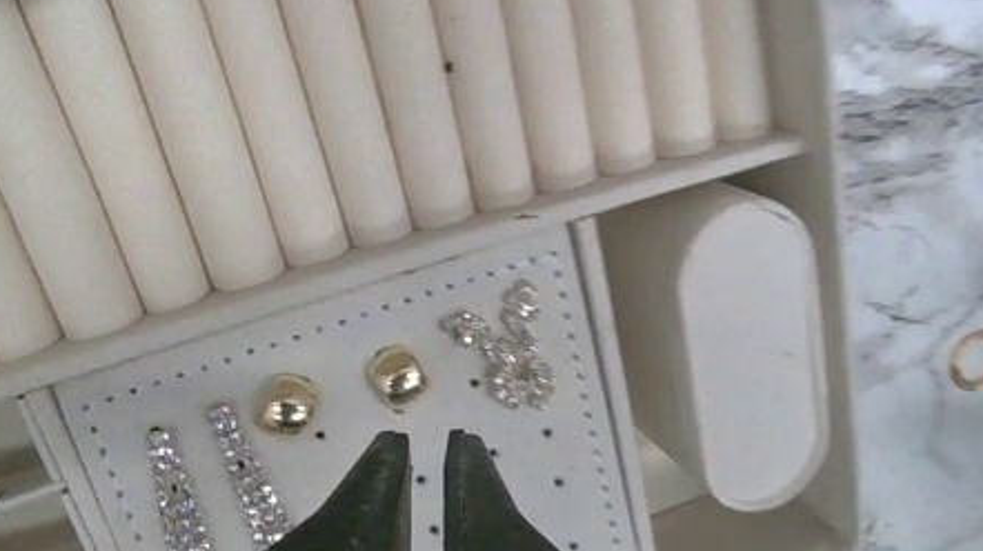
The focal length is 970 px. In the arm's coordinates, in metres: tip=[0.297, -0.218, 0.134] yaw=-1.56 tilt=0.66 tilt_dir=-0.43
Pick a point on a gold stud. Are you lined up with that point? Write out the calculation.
Gold stud: pixel (288, 407)
Going straight down, the gripper lands at: (370, 371)
Offset right in the picture: about -0.016 m
Offset up in the picture: about -0.005 m
Picture right, in the arm's axes = (cos(yaw), sin(yaw)) = (cos(-1.56), sin(-1.56)) = (0.011, -1.000)
Picture up, in the arm's axes = (-sin(yaw), cos(yaw)) = (1.000, 0.011)
Move = offset right * picture right + offset up * picture up = -0.016 * (0.011, -1.000) + (-0.005) * (1.000, 0.011) = (-0.005, 0.016) m
New position = tip + move = (0.297, -0.218) + (-0.005, 0.016) = (0.292, -0.202) m
Distance to move = sqrt((-0.005)^2 + 0.016^2) = 0.017 m
Lined up (within 0.02 m)? 0.017 < 0.02, so yes
